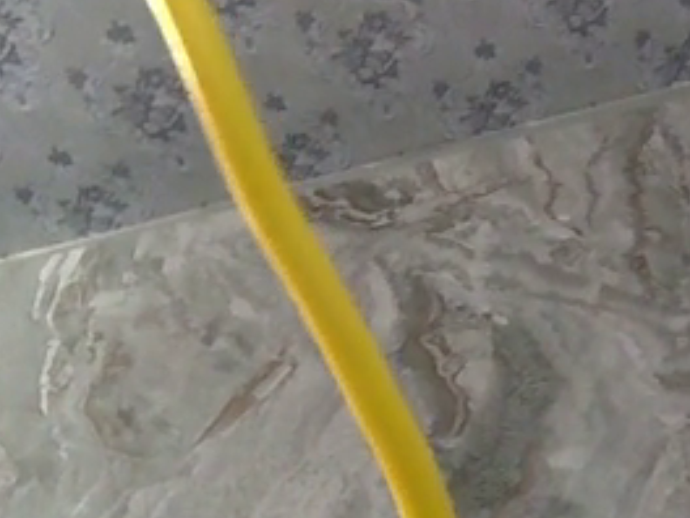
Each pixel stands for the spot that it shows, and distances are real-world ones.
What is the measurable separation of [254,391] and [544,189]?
0.537ft

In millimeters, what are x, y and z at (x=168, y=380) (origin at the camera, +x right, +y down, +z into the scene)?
(-75, 52, 462)

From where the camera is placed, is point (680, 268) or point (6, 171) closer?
point (680, 268)

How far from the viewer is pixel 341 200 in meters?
0.51

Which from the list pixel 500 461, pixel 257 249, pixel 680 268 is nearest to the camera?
pixel 500 461

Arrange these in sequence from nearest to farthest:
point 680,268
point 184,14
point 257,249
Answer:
point 184,14, point 680,268, point 257,249

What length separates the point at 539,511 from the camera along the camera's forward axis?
1.242 ft

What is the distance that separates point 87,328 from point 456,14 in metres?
0.24

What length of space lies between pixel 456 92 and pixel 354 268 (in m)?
0.14

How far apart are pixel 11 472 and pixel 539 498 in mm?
221

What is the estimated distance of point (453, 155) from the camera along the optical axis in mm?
511

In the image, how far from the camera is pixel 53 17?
0.50 metres

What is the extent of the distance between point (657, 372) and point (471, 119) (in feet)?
0.73

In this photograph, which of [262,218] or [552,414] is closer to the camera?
[262,218]

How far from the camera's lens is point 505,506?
384mm

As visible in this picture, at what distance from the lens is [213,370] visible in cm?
46.0

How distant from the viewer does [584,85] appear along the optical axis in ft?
1.87

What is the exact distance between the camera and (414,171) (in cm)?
51.1

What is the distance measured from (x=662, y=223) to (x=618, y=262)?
0.03 meters

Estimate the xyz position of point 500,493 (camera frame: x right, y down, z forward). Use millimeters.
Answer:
(60, 89, 387)

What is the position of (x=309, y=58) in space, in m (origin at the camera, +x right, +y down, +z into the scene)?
(-0.017, -0.104, 0.534)

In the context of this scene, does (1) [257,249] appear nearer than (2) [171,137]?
Yes

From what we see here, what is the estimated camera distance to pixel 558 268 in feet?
1.48
